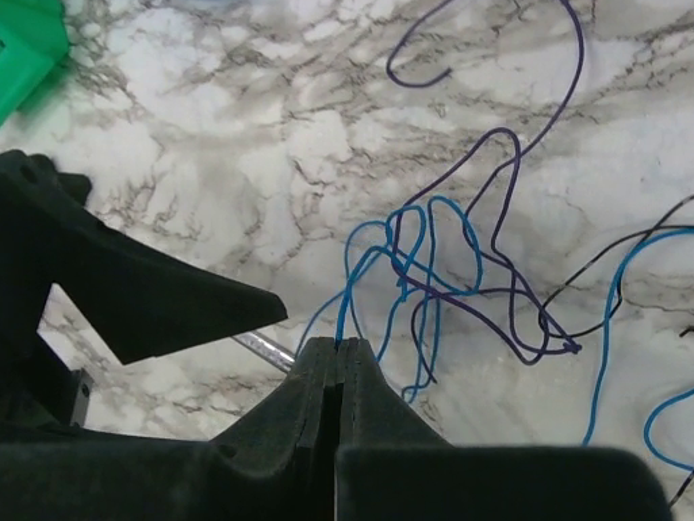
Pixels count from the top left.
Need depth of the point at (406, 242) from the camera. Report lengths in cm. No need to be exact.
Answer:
27
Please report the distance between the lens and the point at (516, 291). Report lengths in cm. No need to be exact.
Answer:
24
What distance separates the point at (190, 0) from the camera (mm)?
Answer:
349
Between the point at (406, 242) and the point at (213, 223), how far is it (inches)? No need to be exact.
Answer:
6
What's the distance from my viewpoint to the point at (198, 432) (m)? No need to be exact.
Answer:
0.38
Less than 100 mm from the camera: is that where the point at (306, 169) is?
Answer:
nope
